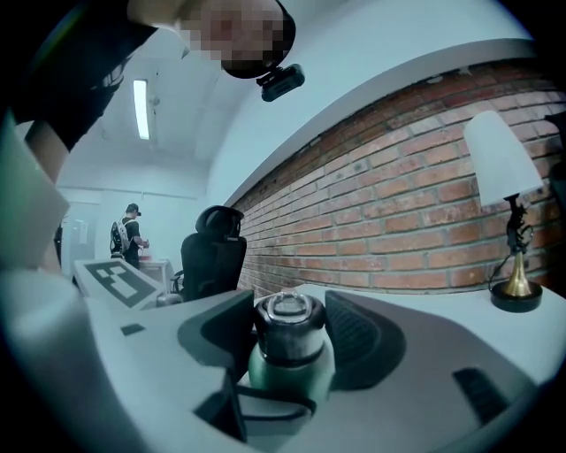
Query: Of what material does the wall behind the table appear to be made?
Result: Reddish-brown brick
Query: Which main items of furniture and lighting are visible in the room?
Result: Black chair, white table, table lamp, ceiling light
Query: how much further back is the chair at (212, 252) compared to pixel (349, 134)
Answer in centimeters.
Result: About 13.8 cm.
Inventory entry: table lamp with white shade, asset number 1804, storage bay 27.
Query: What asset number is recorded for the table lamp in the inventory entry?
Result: 1804
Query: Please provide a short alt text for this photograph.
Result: A gripper holds a bottle in a room with a lamp, a black chair and people nearby.
